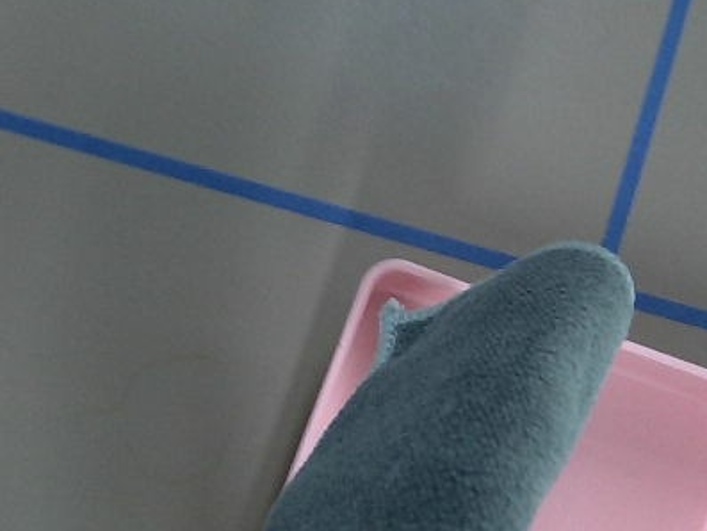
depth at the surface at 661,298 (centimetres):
45.9
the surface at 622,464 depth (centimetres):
45.3
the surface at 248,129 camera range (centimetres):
44.7
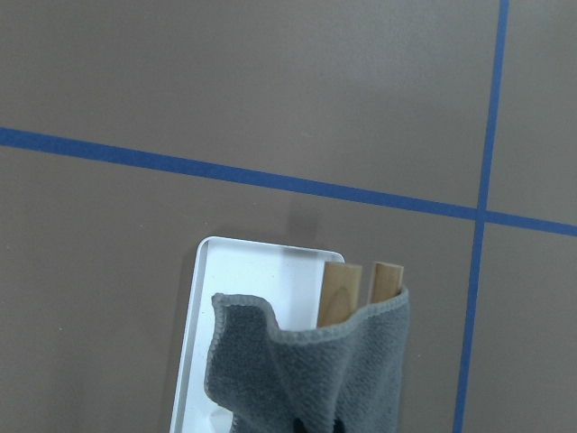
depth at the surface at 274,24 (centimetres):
28.6
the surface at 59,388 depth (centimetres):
24.5
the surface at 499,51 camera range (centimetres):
36.1
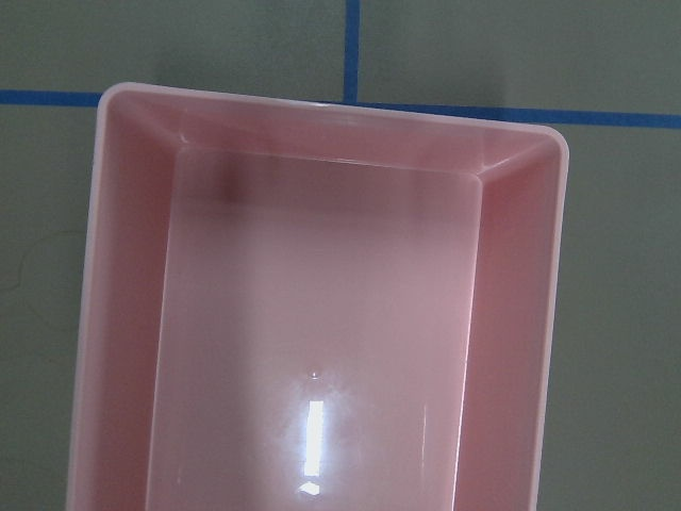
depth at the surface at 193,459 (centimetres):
35.4
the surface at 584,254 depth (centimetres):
37.0
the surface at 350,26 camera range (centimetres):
35.8
